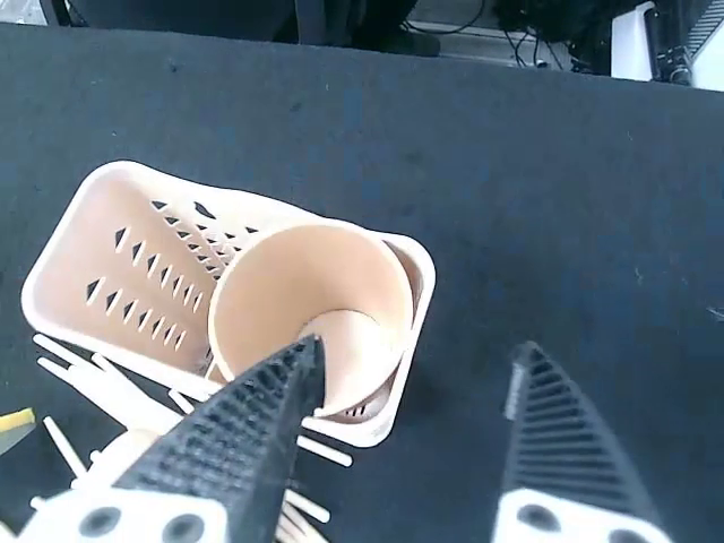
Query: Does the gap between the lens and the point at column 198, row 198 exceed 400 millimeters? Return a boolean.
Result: false
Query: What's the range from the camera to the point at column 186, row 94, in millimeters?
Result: 434 millimeters
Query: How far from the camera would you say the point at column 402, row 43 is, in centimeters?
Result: 123.8 centimeters
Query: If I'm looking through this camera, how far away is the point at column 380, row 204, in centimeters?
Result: 38.4 centimeters
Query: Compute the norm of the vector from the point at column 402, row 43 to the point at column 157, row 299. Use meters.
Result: 1.133 meters
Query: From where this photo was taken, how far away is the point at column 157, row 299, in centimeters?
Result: 27.4 centimeters
